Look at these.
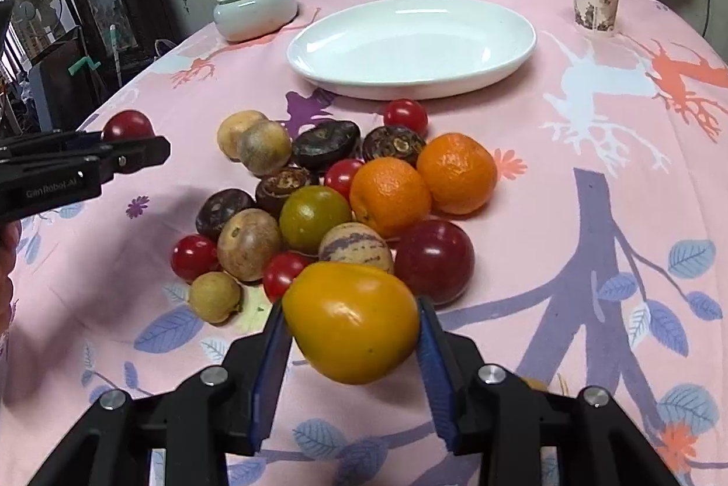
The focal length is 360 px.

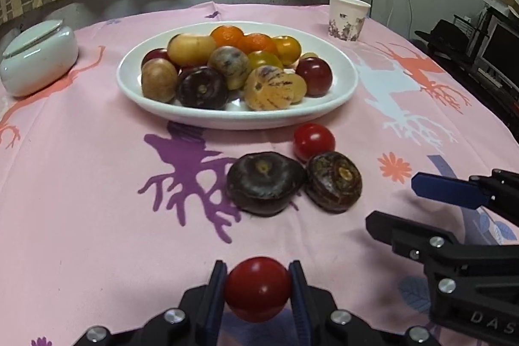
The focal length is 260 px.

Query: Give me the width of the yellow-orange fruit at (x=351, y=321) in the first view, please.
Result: About 1.5 in.
